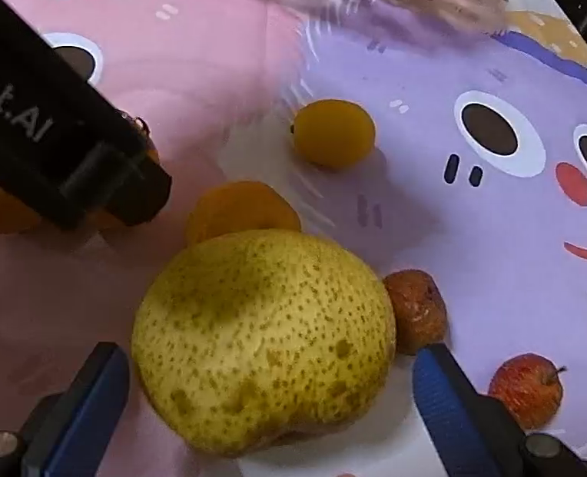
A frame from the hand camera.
Prompt: Depth reading at the point at (148, 4)? In mm, please.
Response: 253 mm

Prompt: Is the point at (123, 275) farther from the camera than the point at (564, 269), or is it the other way around?
Response: The point at (564, 269)

Prompt: Tell me the distance between the camera and the point at (97, 263). In mm, please.
Response: 170 mm

Prompt: Between the point at (581, 72) and the point at (227, 81), which is at greater depth?
Response: The point at (581, 72)

Prompt: What's the camera's distance to the point at (219, 95)? In mm, please.
Response: 226 mm

